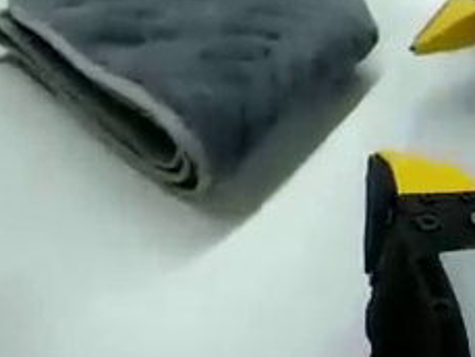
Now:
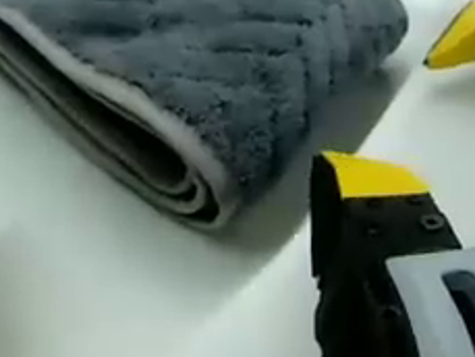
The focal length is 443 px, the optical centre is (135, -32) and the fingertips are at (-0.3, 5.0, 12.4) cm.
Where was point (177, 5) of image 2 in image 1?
[175, 20]
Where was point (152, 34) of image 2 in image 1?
[153, 43]
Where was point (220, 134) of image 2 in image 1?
[201, 122]
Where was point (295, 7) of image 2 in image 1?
[270, 24]
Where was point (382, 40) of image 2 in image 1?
[349, 51]
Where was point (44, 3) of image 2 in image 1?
[67, 17]
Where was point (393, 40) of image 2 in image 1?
[361, 50]
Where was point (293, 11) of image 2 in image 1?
[268, 27]
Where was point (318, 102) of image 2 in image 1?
[283, 99]
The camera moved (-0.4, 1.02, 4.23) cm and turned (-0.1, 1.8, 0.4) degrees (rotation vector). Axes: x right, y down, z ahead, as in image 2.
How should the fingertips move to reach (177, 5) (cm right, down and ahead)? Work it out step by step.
Match in image 1: (175, 20)
Lens distortion: small
Without the rotation = (175, 20) rotated by (0.1, -1.8, -0.4) degrees = (161, 19)
Parallax in x = 161 - 177 = -16 px
Pixels from centre = 161 - 135 = 26 px
Depth = (focal length * move right - pixels from centre * move ahead) / parallax = (443 * (-0.4) - 26 * 4.23) / (-16) = (-177.2 - 109.98) / (-16) = -287.18 / (-16) = 17.9 cm
Right of the camera = (x - centre x) * depth / focal length = (177 - 135) * 17.9 / 443 = 1.7 cm
Down from the camera = (y - centre y) * depth / focal length = (5 - (-32)) * 17.9 / 443 = 1.5 cm
Offset = (right, down, depth) - fingertips = (1.7, 1.5, 17.9) - (-0.3, 5.0, 12.4) = (2.0, -3.5, 5.5) cm
Would closing now pinch that exact spot? no
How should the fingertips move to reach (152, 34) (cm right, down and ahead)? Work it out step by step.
Match in image 1: (153, 43)
Lens distortion: small
Without the rotation = (153, 43) rotated by (0.1, -1.8, -0.4) degrees = (140, 42)
Parallax in x = 140 - 152 = -12 px
Pixels from centre = 140 - 135 = 5 px
Depth = (focal length * move right - pixels from centre * move ahead) / parallax = (443 * (-0.4) - 5 * 4.23) / (-12) = (-177.2 - 21.15) / (-12) = -198.35 / (-12) = 16.5 cm
Right of the camera = (x - centre x) * depth / focal length = (152 - 135) * 16.5 / 443 = 0.6 cm
Down from the camera = (y - centre y) * depth / focal length = (34 - (-32)) * 16.5 / 443 = 2.5 cm
Offset = (right, down, depth) - fingertips = (0.6, 2.5, 16.5) - (-0.3, 5.0, 12.4) = (0.9, -2.5, 4.1) cm
Would closing now pinch that exact spot? no
